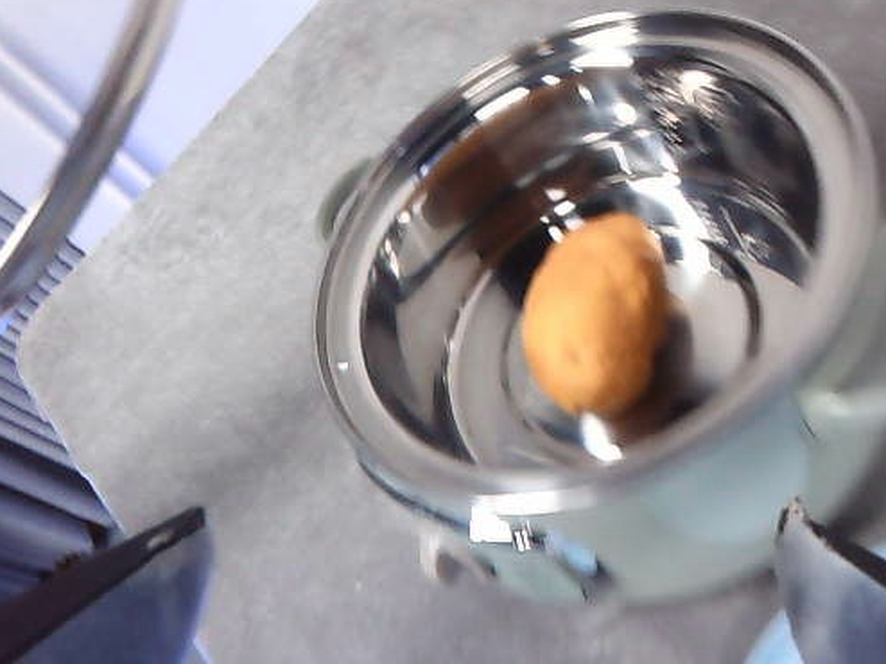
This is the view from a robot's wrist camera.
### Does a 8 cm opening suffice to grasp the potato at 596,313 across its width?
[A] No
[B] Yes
[B] Yes

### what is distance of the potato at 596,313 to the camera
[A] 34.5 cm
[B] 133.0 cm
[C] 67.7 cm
[A] 34.5 cm

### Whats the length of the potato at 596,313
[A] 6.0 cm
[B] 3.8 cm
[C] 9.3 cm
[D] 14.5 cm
[C] 9.3 cm

